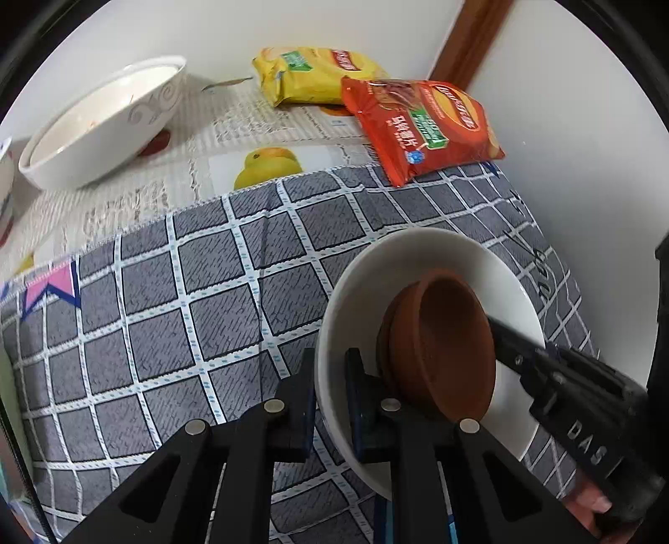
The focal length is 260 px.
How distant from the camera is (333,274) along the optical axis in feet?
0.501

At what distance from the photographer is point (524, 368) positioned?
0.297 feet

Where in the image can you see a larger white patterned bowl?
(104, 121)

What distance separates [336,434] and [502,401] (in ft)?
0.334

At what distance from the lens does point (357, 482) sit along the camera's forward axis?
4.19 inches

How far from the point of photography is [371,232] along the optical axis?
6.64 inches

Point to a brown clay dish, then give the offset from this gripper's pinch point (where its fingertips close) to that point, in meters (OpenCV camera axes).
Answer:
(443, 347), offset (0.058, -0.006, -0.009)

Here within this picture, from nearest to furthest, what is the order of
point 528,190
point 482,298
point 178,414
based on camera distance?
point 178,414
point 482,298
point 528,190

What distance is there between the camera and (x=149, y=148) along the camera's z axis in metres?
0.170

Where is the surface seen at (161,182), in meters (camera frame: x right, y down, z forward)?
(-0.127, -0.082, 0.151)

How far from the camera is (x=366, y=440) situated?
6.5 centimetres

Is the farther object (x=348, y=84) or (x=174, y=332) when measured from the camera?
(x=348, y=84)

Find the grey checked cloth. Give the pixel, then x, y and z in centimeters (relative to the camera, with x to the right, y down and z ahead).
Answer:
(188, 317), at (-7.8, 1.4, 12.6)

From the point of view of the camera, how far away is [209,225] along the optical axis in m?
0.147

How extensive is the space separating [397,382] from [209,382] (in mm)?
93

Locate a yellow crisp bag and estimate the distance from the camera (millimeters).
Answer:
[309,70], 188 millimeters

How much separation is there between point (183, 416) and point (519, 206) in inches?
15.09

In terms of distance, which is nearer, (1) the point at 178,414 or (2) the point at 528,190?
(1) the point at 178,414

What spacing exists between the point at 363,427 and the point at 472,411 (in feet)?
0.212

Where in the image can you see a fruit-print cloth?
[234,138]

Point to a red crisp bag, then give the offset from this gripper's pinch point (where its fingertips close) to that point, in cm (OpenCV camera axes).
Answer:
(422, 125), offset (7.8, -17.4, 4.2)

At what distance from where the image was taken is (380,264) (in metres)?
0.107

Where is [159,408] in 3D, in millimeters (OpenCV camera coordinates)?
(-91, 62, 104)
